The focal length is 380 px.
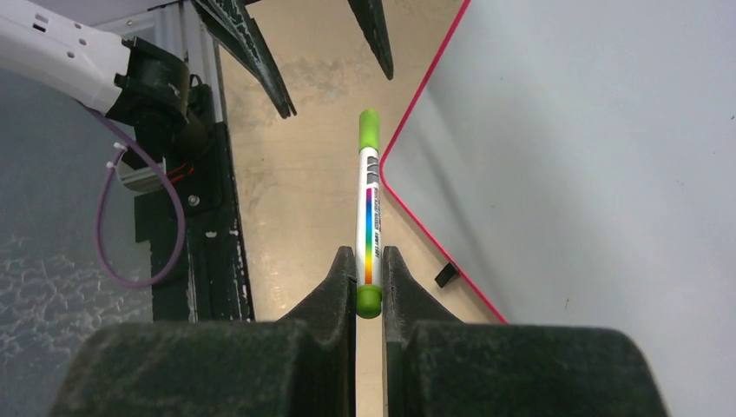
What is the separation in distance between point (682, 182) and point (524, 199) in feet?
0.355

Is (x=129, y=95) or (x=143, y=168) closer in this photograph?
(x=129, y=95)

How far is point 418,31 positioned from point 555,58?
0.320 metres

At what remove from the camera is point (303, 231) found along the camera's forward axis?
454mm

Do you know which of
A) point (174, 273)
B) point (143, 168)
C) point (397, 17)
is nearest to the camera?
point (174, 273)

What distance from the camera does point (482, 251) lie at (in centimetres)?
36.7

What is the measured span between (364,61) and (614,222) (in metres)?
0.395

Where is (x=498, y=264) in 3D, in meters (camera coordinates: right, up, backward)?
(0.117, -0.047, -0.358)

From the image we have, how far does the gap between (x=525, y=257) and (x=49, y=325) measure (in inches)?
20.91

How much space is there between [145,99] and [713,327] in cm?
50.9

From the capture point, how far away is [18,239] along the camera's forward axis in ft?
1.582

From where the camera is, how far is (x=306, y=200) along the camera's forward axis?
1.536 feet

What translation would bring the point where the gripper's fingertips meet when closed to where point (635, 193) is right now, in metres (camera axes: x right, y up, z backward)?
(0.186, 0.030, -0.114)

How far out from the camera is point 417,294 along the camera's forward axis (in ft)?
0.314

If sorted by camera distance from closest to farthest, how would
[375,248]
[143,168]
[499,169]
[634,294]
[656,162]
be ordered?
[375,248]
[656,162]
[634,294]
[499,169]
[143,168]

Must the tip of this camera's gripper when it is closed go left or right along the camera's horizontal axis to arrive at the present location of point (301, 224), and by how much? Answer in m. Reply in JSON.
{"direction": "left", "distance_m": 0.087}

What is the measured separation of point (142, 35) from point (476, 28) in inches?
21.92

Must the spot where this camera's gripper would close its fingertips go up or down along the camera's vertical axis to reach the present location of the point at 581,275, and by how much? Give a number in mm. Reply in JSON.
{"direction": "down", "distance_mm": 34}

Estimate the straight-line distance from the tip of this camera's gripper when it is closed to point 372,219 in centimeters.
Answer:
1.4

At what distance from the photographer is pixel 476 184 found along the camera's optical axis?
352mm

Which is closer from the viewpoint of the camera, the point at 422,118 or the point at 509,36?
the point at 509,36

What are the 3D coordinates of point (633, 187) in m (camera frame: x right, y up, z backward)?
(0.183, 0.020, -0.264)

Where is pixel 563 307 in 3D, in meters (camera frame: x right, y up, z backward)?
(0.162, -0.080, -0.323)

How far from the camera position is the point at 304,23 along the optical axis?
57.9 cm

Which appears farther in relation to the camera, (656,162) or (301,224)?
(301,224)

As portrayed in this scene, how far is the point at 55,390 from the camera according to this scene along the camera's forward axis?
407 mm

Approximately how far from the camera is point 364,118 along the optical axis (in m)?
0.214
